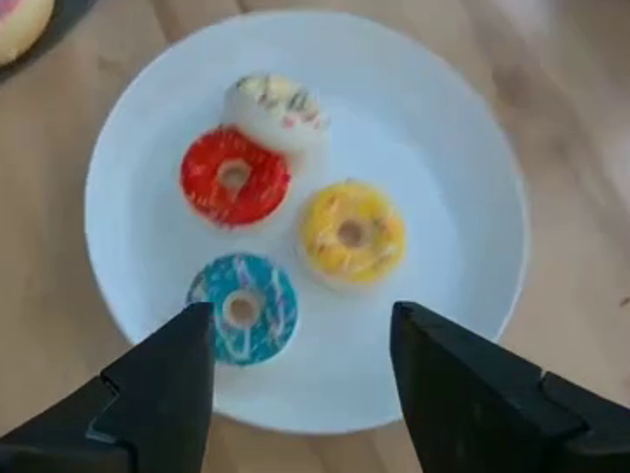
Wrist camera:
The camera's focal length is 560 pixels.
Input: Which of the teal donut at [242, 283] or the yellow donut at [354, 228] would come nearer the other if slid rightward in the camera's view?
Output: the teal donut
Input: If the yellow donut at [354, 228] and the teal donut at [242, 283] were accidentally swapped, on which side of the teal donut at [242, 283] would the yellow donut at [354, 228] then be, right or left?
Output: left
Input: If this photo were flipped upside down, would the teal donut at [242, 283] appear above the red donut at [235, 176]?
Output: yes
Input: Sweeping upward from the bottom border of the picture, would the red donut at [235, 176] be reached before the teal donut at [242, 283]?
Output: no
